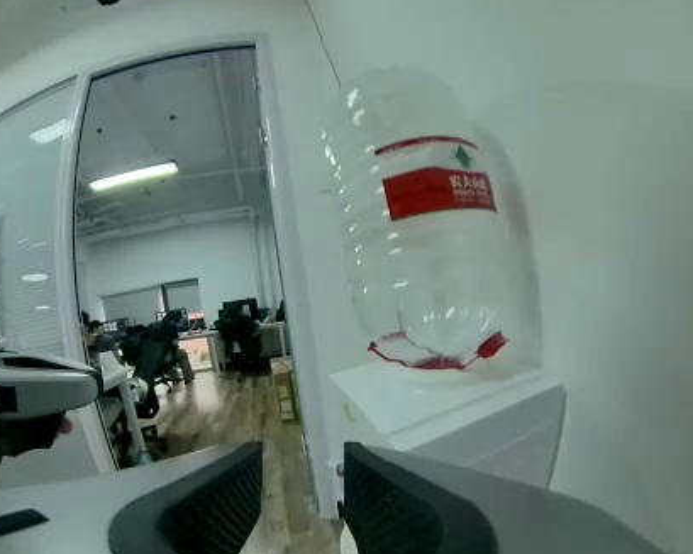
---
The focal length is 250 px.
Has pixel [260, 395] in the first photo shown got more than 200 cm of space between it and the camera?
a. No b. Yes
b.

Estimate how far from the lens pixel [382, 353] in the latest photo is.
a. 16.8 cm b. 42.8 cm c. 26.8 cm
b.

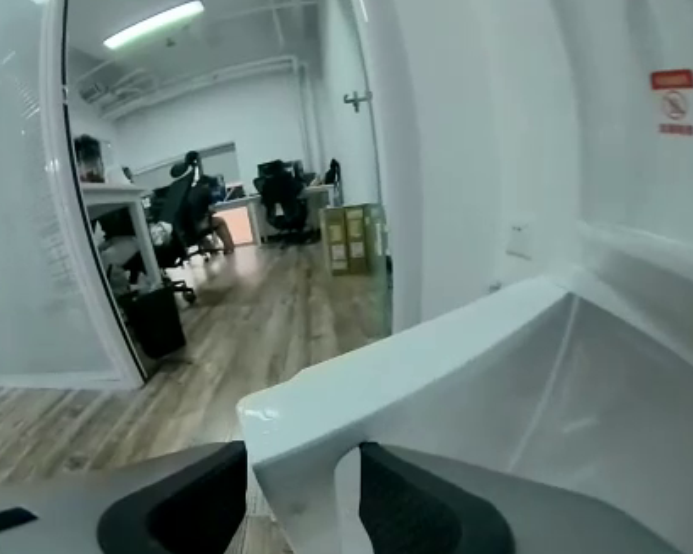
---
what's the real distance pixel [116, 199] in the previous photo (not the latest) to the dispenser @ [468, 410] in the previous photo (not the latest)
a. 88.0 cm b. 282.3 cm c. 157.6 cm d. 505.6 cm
d.

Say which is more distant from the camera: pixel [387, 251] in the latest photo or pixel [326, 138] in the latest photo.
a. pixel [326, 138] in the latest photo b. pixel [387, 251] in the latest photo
a.

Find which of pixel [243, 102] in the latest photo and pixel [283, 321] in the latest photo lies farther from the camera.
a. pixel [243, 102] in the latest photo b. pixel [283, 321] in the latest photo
a.

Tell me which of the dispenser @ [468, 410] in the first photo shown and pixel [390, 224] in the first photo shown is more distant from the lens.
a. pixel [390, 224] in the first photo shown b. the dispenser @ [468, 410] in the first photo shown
a.

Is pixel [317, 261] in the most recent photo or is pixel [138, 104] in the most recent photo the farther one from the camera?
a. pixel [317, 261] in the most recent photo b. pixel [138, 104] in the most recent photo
b.

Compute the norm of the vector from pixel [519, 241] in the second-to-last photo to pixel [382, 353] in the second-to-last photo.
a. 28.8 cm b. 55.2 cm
a.

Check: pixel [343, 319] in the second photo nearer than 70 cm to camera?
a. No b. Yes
a.

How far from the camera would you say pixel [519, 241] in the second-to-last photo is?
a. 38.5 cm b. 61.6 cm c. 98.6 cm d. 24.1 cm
a.

